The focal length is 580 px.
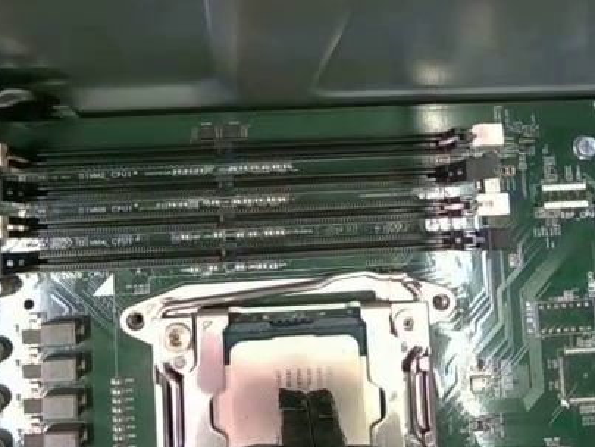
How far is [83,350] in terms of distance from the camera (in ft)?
0.571

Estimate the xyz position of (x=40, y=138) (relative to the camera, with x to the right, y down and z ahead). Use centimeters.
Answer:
(-7.9, -2.6, 17.4)

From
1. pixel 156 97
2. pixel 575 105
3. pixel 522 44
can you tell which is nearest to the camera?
pixel 522 44

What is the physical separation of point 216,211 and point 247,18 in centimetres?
7.6

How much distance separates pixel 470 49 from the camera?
14.1cm

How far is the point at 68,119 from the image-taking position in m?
0.175

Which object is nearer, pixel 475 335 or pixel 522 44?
pixel 522 44

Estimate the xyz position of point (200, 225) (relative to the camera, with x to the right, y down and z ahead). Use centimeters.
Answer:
(-3.0, 0.1, 17.8)

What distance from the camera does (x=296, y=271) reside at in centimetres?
18.0

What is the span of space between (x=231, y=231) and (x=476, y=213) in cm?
7.3

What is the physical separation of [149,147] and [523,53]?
0.110 metres

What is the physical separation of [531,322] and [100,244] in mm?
137

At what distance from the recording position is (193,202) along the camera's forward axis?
0.178 metres

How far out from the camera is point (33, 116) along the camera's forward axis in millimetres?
173

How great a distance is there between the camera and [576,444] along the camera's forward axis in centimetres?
19.0

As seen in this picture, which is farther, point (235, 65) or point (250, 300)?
point (250, 300)

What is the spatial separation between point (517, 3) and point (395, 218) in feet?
0.273

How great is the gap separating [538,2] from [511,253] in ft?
0.314

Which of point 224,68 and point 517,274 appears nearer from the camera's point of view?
point 224,68

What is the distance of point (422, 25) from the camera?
122 mm

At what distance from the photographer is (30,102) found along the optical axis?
0.163m

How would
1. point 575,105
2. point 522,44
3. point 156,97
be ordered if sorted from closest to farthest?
1. point 522,44
2. point 156,97
3. point 575,105

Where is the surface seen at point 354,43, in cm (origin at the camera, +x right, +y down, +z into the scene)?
(1.3, -4.2, 13.2)
